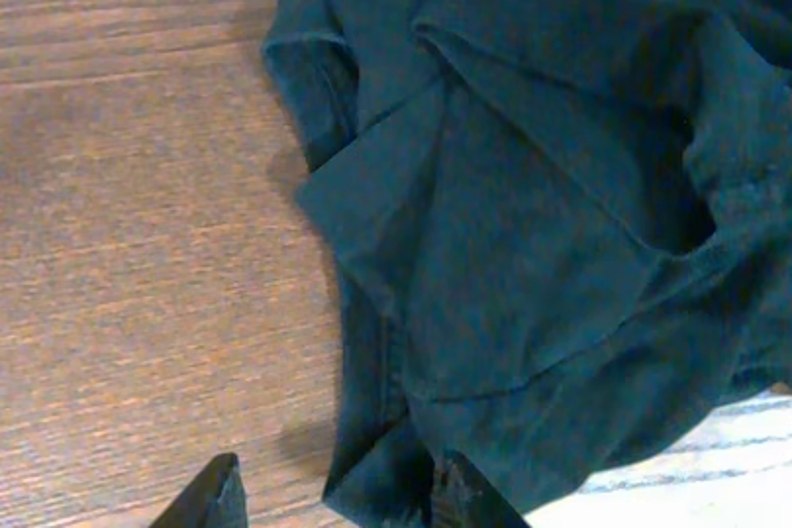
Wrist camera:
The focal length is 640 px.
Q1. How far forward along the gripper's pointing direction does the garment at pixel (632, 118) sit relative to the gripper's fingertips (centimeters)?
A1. 13.5 centimeters.

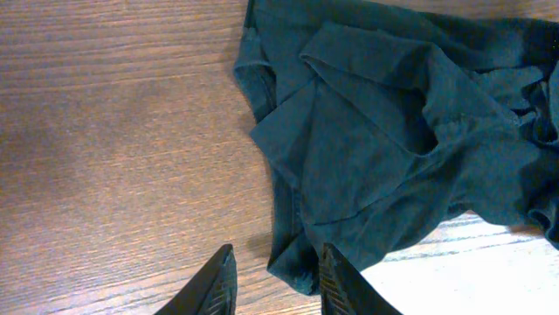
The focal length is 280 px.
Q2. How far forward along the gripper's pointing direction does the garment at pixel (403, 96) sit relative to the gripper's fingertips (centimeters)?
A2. 13.1 centimeters.

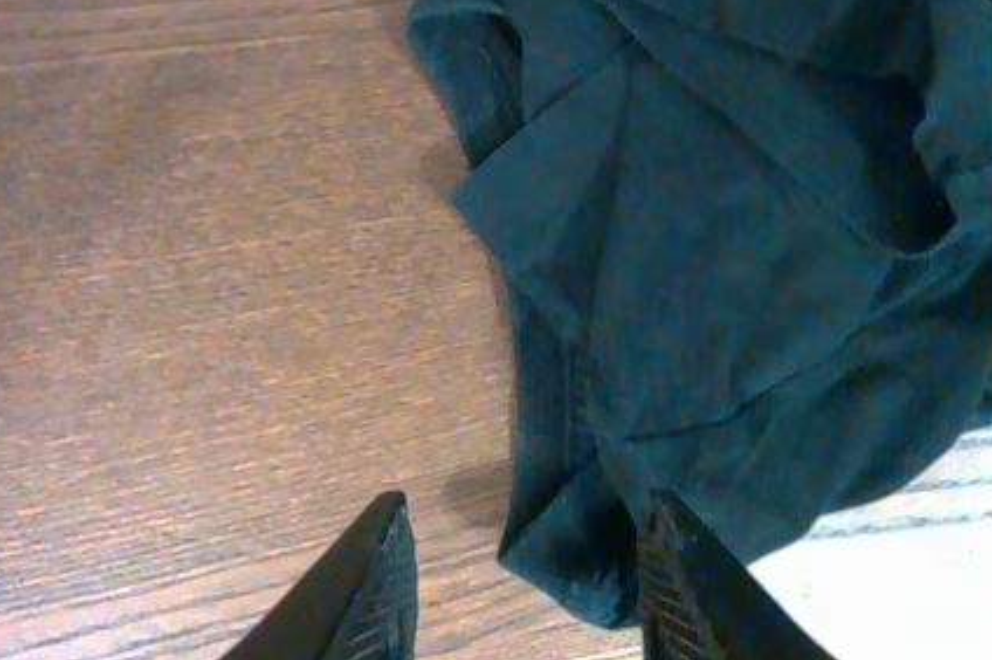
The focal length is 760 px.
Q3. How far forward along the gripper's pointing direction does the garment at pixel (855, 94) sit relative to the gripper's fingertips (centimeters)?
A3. 12.8 centimeters.

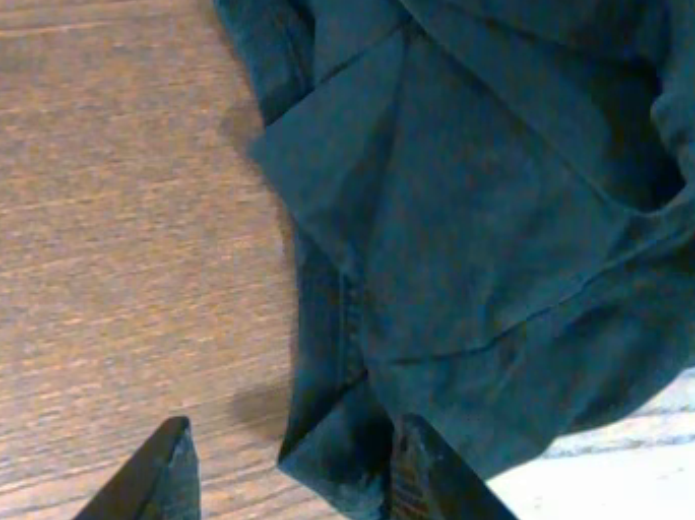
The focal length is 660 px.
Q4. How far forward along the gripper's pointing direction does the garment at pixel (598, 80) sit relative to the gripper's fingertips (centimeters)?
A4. 13.4 centimeters.

